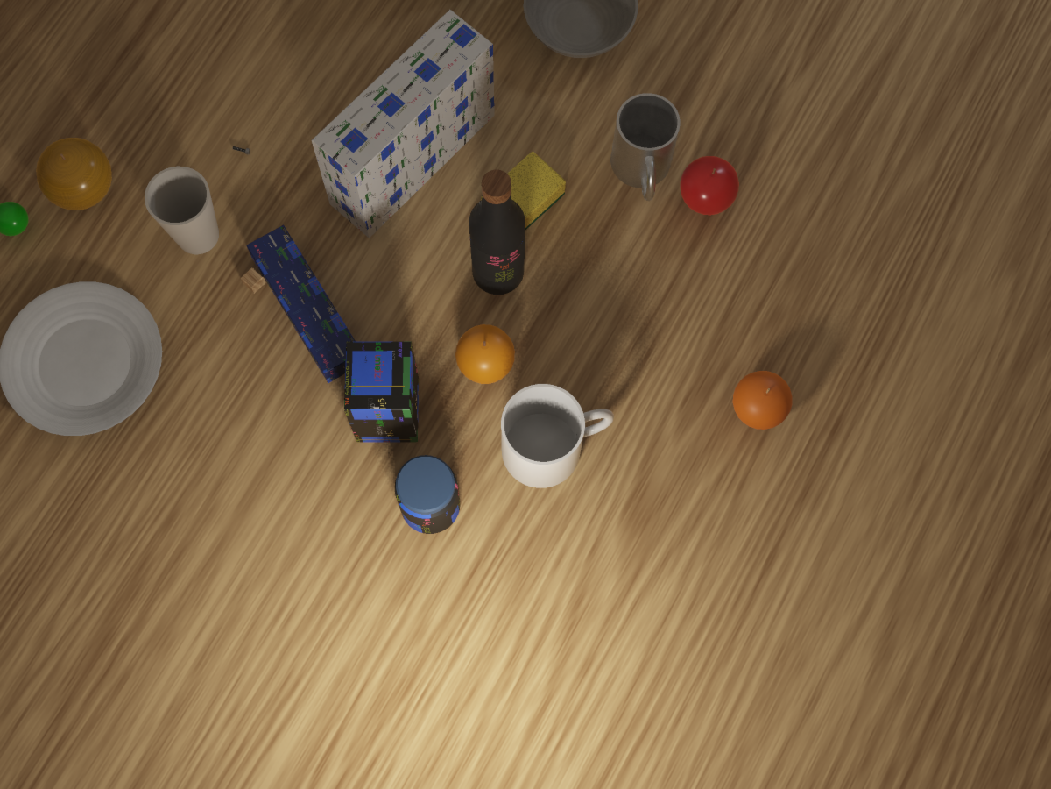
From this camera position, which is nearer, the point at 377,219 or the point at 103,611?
the point at 103,611

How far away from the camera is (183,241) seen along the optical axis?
1571 mm

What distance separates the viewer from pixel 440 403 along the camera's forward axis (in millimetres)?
1569

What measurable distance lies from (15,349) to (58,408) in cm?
8.4

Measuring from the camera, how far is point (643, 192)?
5.306 feet

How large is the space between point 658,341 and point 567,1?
1.480 ft

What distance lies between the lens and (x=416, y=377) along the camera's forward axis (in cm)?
153.5

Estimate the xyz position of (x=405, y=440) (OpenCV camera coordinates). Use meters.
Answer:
(-0.133, 0.051, 1.549)

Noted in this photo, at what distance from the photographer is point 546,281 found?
161.4cm

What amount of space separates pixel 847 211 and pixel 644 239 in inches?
9.57

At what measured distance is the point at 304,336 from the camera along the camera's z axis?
1552 mm

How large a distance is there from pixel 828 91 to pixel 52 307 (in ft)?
3.108

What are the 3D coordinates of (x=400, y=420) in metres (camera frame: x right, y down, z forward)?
(-0.131, 0.027, 1.471)

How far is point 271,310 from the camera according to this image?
1600 mm

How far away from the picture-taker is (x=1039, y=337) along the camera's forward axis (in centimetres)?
160.1
